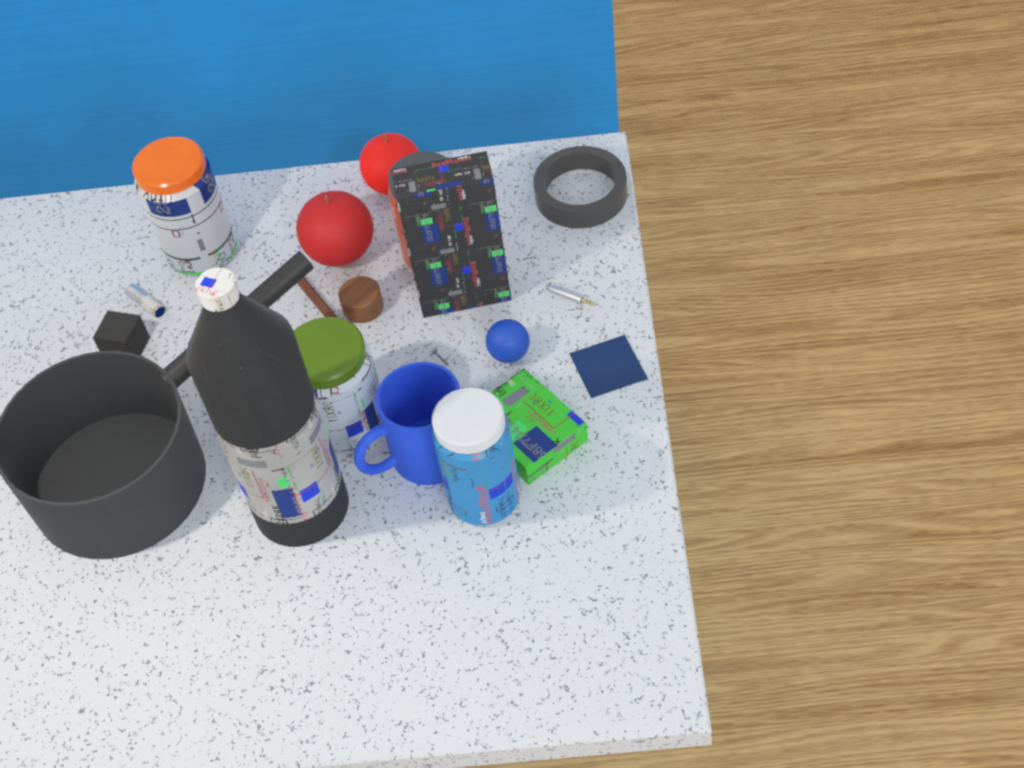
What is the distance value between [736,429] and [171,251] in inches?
43.10

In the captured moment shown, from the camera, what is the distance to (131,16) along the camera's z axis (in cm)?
180.5

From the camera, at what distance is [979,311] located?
7.929 feet

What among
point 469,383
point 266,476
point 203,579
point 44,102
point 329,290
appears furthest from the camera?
point 44,102

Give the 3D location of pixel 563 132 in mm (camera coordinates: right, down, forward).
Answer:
(70, -341, 1993)

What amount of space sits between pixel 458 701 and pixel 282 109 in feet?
3.238

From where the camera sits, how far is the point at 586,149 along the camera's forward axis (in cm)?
156.3

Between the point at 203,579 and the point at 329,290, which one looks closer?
the point at 203,579

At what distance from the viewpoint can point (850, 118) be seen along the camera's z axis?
8.921ft

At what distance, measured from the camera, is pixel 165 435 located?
1410mm

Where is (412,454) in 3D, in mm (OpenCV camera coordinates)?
(-89, 63, 1313)

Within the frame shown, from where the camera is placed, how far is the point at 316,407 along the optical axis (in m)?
1.230

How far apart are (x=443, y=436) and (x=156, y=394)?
329 mm

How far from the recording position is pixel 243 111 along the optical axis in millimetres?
1935

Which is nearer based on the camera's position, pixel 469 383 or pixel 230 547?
pixel 230 547

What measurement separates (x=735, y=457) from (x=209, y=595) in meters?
1.166

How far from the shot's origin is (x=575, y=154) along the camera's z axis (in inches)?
61.50
